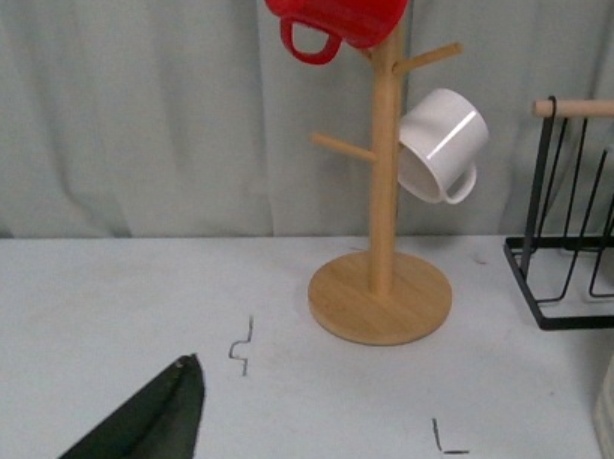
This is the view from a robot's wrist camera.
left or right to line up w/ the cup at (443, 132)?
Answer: right
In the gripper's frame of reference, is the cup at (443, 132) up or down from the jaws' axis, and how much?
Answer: down: 9.2 cm
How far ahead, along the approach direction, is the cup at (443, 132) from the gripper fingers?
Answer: ~35.8 cm
